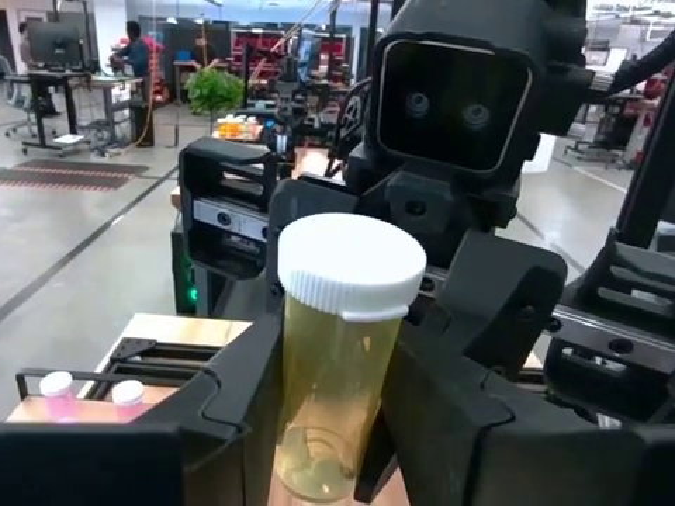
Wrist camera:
Prompt: Check whether the width of the white cap seen at (350,259) is under 4 cm. Yes or no?
Response: Yes

